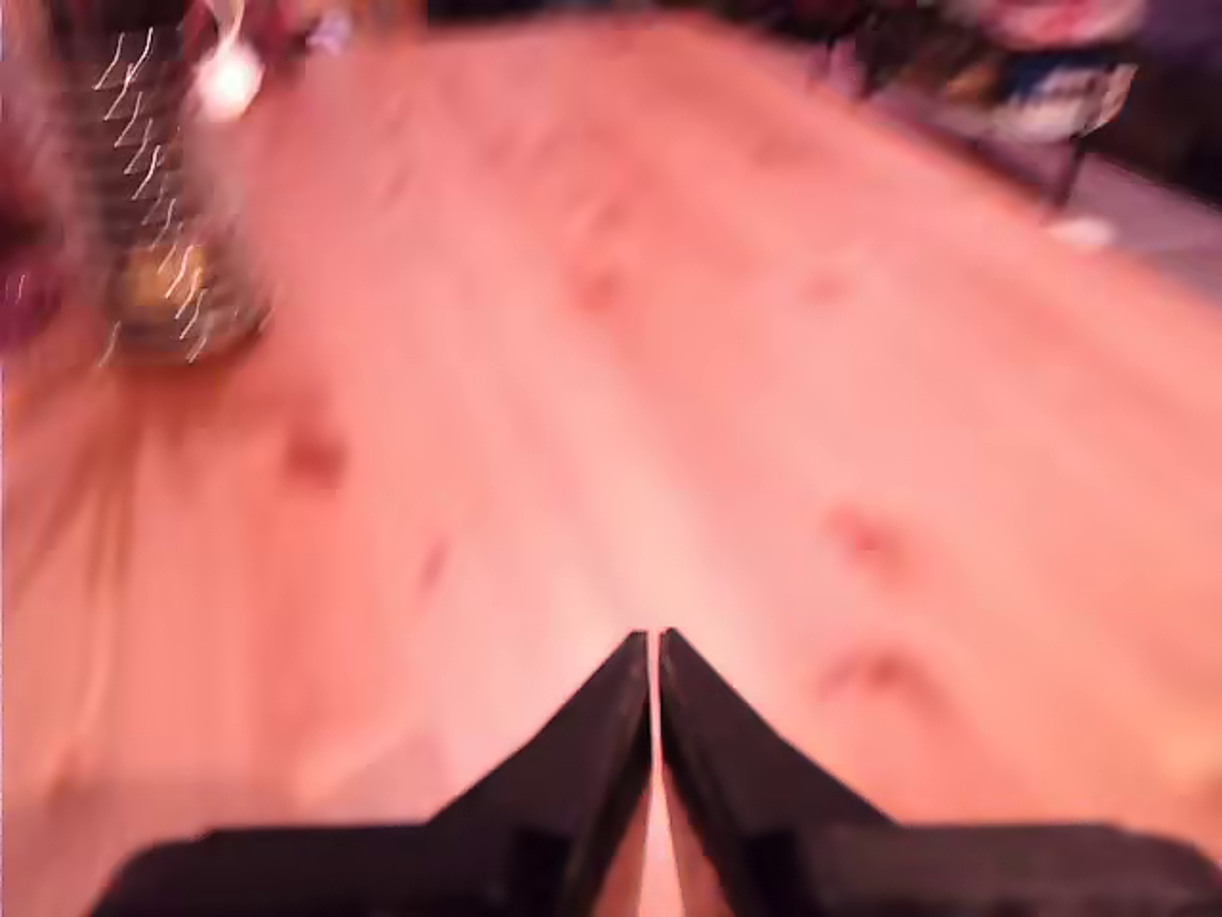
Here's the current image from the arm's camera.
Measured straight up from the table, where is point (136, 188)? 9.0cm
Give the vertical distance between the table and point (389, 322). 0.0cm
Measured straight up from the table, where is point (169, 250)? 5.6cm
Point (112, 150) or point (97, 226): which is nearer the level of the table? Point (97, 226)
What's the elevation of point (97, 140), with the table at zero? 11.3cm
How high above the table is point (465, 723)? 0.0cm
